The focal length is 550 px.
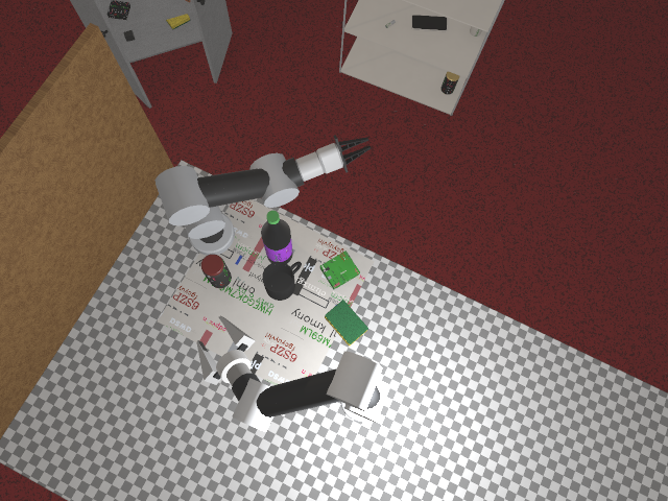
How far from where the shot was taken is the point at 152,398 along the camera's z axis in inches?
57.60

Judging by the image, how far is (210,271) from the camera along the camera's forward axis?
55.91 inches

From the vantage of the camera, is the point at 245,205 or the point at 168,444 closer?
the point at 168,444

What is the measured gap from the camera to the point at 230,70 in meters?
2.737

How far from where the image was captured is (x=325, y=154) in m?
1.421

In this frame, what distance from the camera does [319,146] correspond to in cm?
263.0

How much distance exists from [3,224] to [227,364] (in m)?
0.565

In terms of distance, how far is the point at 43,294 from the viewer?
56.33 inches

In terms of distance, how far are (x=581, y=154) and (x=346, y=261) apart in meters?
1.686

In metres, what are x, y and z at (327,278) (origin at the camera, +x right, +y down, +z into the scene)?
(-0.019, 0.078, 1.560)

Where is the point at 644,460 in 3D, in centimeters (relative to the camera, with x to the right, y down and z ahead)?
(82.7, 56.0, 146.4)

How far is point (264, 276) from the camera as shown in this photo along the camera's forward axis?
4.896 feet

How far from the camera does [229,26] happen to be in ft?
8.928

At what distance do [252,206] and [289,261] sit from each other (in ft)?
0.675

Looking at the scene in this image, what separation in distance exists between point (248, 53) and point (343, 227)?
1036 millimetres

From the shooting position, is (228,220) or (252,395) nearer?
(252,395)

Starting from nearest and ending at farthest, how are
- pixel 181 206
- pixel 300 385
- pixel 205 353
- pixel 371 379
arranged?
pixel 371 379
pixel 300 385
pixel 181 206
pixel 205 353
